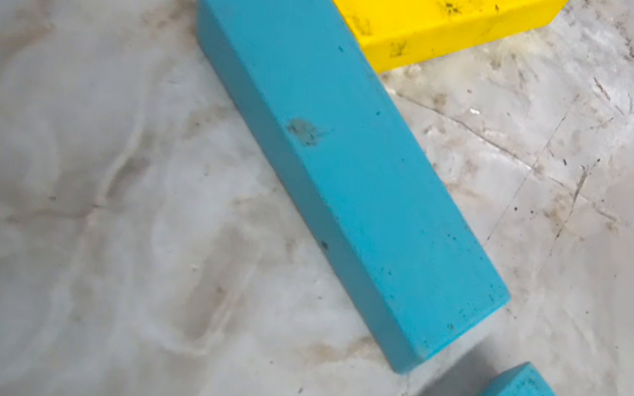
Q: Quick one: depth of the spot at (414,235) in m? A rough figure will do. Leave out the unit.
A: 0.10
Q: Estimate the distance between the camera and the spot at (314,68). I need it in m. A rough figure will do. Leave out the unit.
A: 0.12
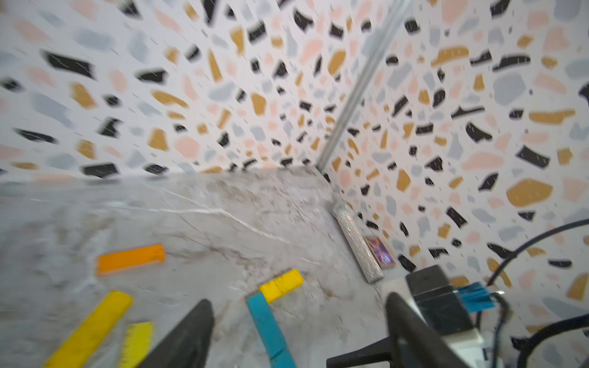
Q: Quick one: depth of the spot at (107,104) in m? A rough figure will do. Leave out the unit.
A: 0.37
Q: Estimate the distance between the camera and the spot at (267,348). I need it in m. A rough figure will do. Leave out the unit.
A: 0.31
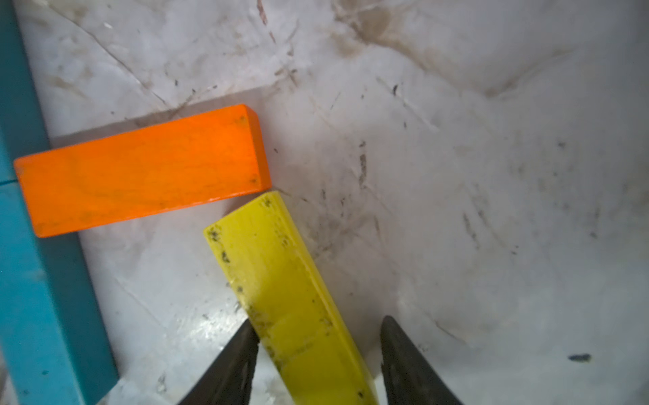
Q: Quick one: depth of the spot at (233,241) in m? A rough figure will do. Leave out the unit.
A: 0.08
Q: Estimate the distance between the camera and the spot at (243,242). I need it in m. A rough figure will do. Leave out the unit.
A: 0.08
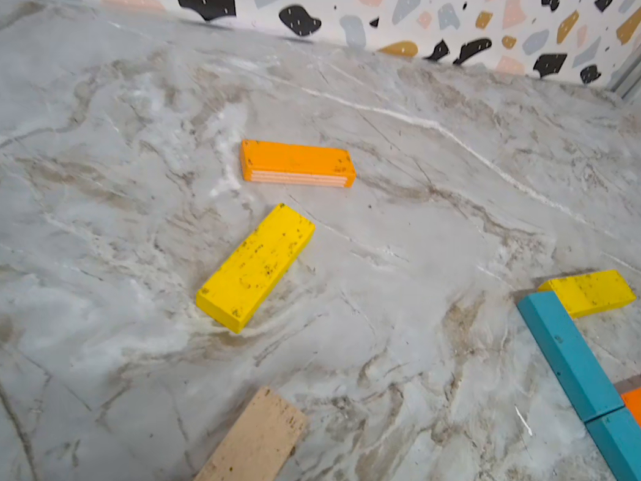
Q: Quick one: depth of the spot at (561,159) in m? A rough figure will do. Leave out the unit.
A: 0.47
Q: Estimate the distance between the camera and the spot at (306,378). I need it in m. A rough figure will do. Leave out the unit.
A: 0.23
